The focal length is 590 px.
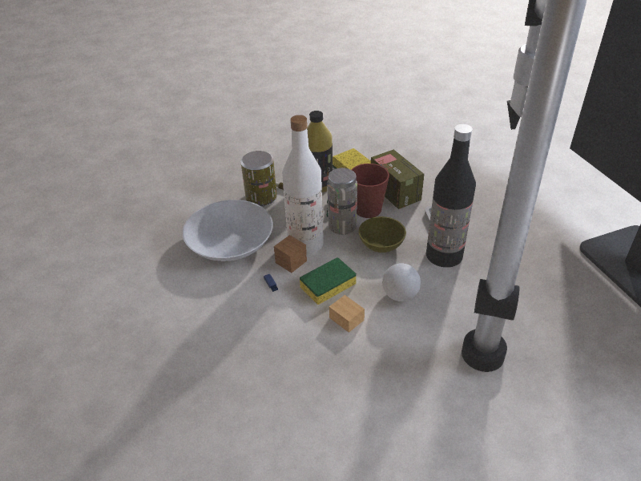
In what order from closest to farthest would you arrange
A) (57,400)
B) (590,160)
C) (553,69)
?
(553,69) < (57,400) < (590,160)

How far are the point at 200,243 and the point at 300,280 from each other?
252 mm

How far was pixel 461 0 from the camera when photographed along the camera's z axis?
2324 mm

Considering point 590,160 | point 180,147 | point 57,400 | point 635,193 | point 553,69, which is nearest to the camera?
point 553,69

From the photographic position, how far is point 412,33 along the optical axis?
2.10 metres

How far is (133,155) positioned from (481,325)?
101.9cm

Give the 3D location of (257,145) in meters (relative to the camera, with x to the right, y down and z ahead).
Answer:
(-0.167, -0.252, 1.575)

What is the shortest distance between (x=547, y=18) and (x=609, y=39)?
0.54m

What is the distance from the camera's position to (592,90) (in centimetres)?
119.4

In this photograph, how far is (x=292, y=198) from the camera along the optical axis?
1.16 metres

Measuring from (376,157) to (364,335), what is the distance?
0.47 metres

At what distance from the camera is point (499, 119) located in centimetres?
164.3

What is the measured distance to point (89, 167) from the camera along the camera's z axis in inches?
59.82

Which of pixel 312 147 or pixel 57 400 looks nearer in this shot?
pixel 57 400

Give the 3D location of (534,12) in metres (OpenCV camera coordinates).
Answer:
(0.349, -0.373, 0.971)

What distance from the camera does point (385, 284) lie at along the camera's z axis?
43.88 inches

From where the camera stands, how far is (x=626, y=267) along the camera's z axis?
1.18 meters

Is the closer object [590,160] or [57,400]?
[57,400]

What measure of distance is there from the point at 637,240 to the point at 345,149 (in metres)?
0.72

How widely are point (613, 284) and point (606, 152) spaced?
26.8 cm

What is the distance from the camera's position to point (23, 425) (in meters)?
0.96

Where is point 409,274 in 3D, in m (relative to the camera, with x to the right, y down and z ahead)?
(0.164, 0.063, 1.101)

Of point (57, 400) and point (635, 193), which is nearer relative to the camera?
point (57, 400)
